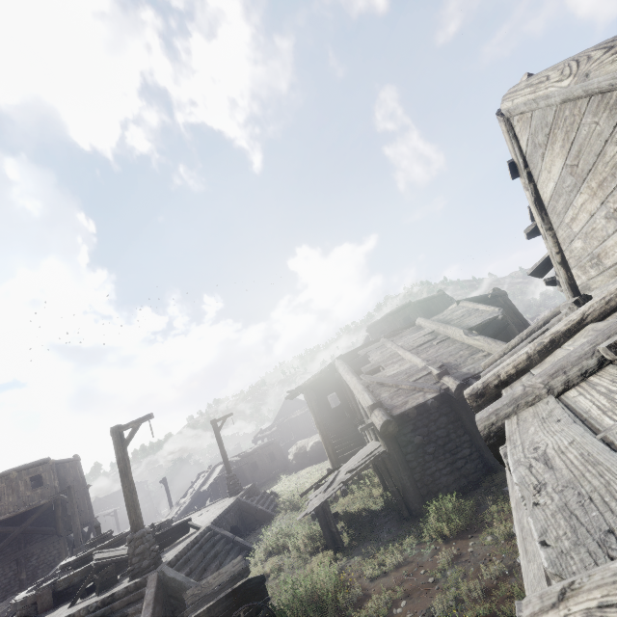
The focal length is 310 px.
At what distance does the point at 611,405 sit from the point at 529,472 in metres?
0.65

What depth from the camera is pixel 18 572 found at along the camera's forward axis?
72.9 ft

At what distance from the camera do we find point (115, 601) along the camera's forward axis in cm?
891

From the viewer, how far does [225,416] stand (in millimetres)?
20797

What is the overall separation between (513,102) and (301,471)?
96.7 ft

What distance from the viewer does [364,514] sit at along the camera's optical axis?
35.0ft

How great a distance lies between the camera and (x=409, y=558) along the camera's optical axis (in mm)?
6992

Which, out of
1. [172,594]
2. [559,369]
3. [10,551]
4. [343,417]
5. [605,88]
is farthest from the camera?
[10,551]

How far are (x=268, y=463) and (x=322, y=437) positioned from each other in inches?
817

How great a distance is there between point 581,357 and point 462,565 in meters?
5.91

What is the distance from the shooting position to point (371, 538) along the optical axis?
28.5 ft

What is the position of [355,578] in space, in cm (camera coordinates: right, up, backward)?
(107, -616, -703)

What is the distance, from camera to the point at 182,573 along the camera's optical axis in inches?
374

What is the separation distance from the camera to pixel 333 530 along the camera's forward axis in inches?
357

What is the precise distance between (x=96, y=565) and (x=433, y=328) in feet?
51.8

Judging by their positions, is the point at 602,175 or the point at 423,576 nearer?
the point at 602,175

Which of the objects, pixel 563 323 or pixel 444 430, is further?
pixel 444 430

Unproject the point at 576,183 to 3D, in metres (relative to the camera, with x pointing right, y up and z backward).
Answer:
(3.60, 1.68, -4.16)

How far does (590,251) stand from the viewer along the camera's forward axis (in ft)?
16.7

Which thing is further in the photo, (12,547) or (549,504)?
(12,547)

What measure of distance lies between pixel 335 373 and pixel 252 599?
13.3m

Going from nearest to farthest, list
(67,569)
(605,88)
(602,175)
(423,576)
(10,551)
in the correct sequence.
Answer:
1. (605,88)
2. (602,175)
3. (423,576)
4. (67,569)
5. (10,551)

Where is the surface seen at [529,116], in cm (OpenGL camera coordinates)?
(296, 257, -412)
